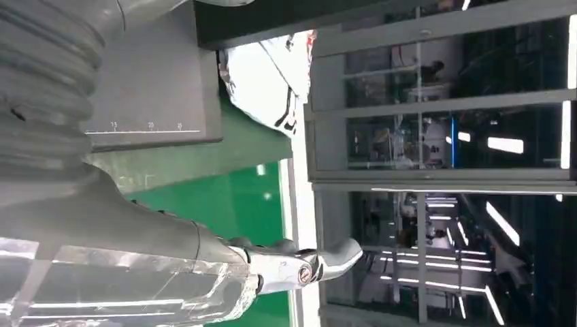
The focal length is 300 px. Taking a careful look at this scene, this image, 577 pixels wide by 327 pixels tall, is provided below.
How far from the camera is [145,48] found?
0.332m

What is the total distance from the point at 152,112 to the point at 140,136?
3.2 centimetres

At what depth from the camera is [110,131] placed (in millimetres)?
292

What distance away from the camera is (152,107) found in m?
0.339

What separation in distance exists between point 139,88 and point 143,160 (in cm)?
8.8

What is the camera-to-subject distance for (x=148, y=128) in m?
0.335

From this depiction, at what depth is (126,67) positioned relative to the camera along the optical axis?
0.309 meters

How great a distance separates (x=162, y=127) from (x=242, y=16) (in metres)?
0.175

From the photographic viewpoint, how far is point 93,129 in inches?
10.85

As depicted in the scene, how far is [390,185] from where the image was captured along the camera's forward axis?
89.36 inches

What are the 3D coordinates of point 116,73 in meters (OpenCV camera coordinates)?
(-0.178, -0.094, 0.299)

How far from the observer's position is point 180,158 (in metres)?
0.414

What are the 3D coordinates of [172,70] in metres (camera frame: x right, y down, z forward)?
(-0.148, -0.119, 0.367)

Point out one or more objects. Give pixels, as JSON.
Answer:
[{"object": "white parcel", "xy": [269, 78]}]

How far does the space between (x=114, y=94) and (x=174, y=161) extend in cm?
12.8
